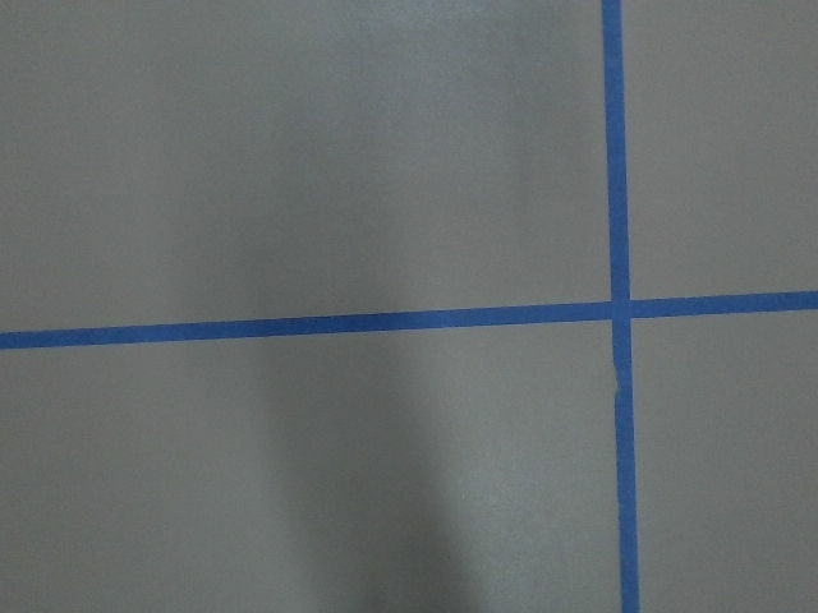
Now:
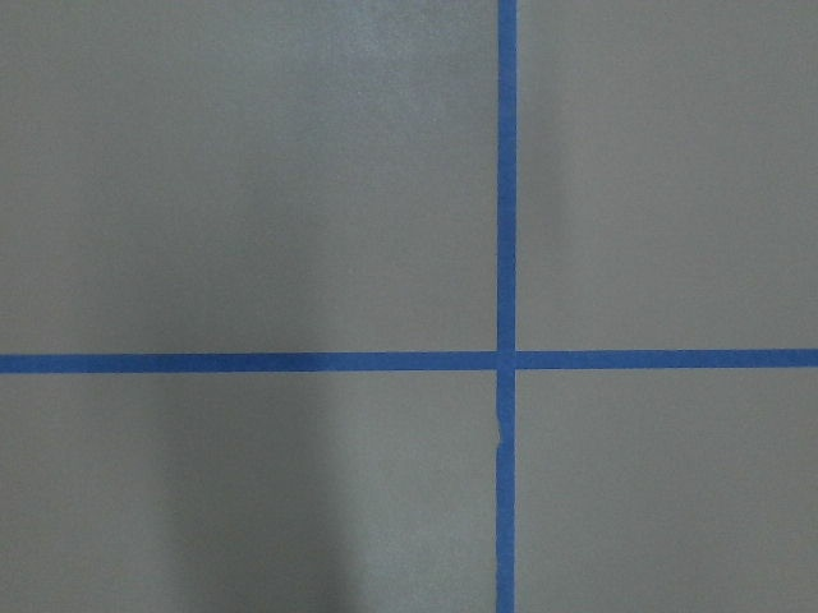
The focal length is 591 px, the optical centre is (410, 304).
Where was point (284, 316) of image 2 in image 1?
[402, 278]
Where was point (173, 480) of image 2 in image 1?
[310, 434]
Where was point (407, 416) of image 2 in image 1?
[524, 368]
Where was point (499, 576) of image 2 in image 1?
[621, 518]
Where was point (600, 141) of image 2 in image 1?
[711, 81]
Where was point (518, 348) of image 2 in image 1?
[633, 297]
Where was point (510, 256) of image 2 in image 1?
[622, 206]
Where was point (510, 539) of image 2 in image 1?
[631, 482]
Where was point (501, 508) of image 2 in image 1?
[621, 453]
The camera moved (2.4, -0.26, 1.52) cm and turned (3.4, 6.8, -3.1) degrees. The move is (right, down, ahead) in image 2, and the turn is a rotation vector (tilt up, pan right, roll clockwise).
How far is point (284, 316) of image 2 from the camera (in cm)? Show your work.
Same point in image 1: (402, 278)
Lens distortion: small
Without the rotation = (402, 278) rotated by (-3.4, -6.8, 3.1) degrees = (332, 311)
Parallax in x = 332 - 284 = 48 px
Pixels from centre = 332 - 410 = -78 px
Depth = (focal length · move right - pixels from centre · move ahead) / parallax = (591 · 2.4 - (-78) · 1.52) / 48 = (1418.4 - (-118.56)) / 48 = 1536.96 / 48 = 32.0 cm
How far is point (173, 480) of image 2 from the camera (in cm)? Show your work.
Same point in image 1: (310, 434)
Lens distortion: small
Without the rotation = (310, 434) rotated by (-3.4, -6.8, 3.1) degrees = (226, 468)
Parallax in x = 226 - 173 = 53 px
Pixels from centre = 226 - 410 = -184 px
Depth = (focal length · move right - pixels from centre · move ahead) / parallax = (591 · 2.4 - (-184) · 1.52) / 53 = (1418.4 - (-279.68)) / 53 = 1698.08 / 53 = 32.0 cm
